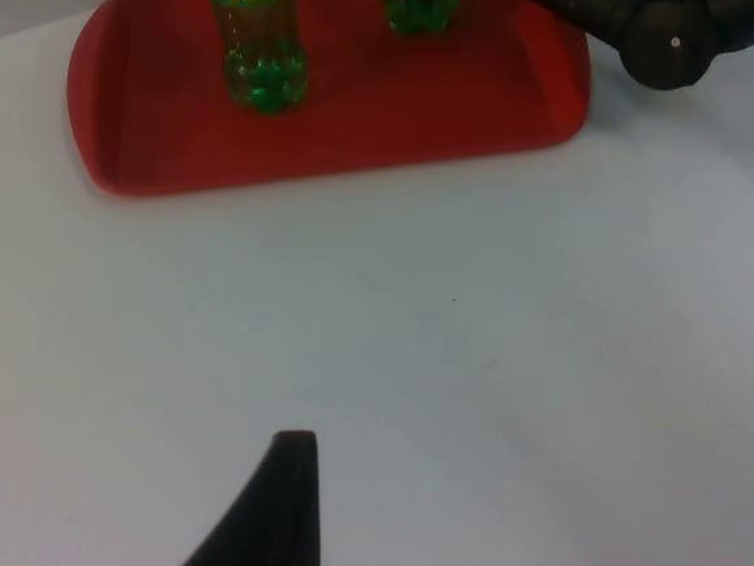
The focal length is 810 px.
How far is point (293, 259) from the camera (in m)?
0.52
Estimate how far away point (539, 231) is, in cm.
52.6
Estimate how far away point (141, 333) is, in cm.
49.4
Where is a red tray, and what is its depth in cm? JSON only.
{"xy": [497, 85], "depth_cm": 61.7}
